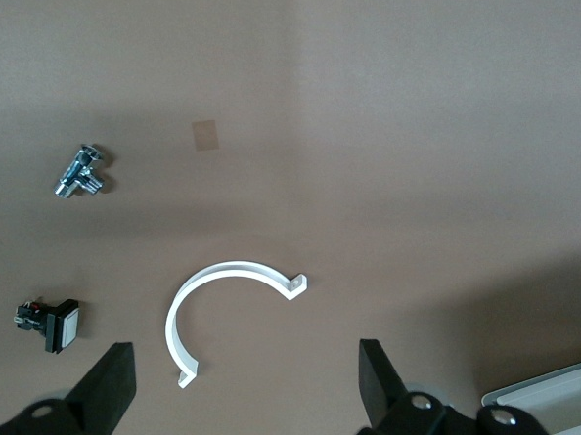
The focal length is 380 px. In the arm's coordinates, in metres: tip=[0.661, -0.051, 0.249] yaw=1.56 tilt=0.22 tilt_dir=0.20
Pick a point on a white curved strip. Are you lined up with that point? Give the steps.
White curved strip: pixel (190, 286)
Where the gripper would land: (251, 191)
Gap right in the image ≈ -0.071 m
Gap up in the image ≈ -0.102 m
Image right, in the arm's axes = (cos(yaw), sin(yaw)) = (cos(1.56), sin(1.56)) = (0.011, 1.000)
Image up, in the arm's axes = (-sin(yaw), cos(yaw)) = (-1.000, 0.011)
Move = gap right × image right + gap up × image up = -0.071 × (0.011, 1.000) + (-0.102) × (-1.000, 0.011) = (0.101, -0.072) m
Target = tip + move = (0.661, -0.051) + (0.101, -0.072) = (0.762, -0.123) m
Distance to move = √(0.101² + (-0.072)²) = 0.124 m
Lined up (within 0.02 m)? 0.124 ≥ 0.02, so no
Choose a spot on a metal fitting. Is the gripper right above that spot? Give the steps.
Metal fitting: pixel (79, 171)
Where the gripper would land: (251, 191)
Gap right in the image ≈ -0.170 m
Gap up in the image ≈ 0.030 m
Image right, in the arm's axes = (cos(yaw), sin(yaw)) = (cos(1.56), sin(1.56)) = (0.011, 1.000)
Image up, in the arm's axes = (-sin(yaw), cos(yaw)) = (-1.000, 0.011)
Move = gap right × image right + gap up × image up = -0.170 × (0.011, 1.000) + 0.030 × (-1.000, 0.011) = (-0.032, -0.170) m
Target = tip + move = (0.661, -0.051) + (-0.032, -0.170) = (0.629, -0.221) m
Distance to move = √((-0.032)² + (-0.170)²) = 0.173 m
Lined up (within 0.02 m)? 0.173 ≥ 0.02, so no
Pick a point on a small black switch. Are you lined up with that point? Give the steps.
Small black switch: pixel (53, 323)
Where the gripper would land: (251, 191)
Gap right in the image ≈ -0.218 m
Gap up in the image ≈ -0.130 m
Image right, in the arm's axes = (cos(yaw), sin(yaw)) = (cos(1.56), sin(1.56)) = (0.011, 1.000)
Image up, in the arm's axes = (-sin(yaw), cos(yaw)) = (-1.000, 0.011)
Move = gap right × image right + gap up × image up = -0.218 × (0.011, 1.000) + (-0.130) × (-1.000, 0.011) = (0.128, -0.219) m
Target = tip + move = (0.661, -0.051) + (0.128, -0.219) = (0.789, -0.270) m
Distance to move = √(0.128² + (-0.219)²) = 0.254 m
Lined up (within 0.02 m)? 0.254 ≥ 0.02, so no
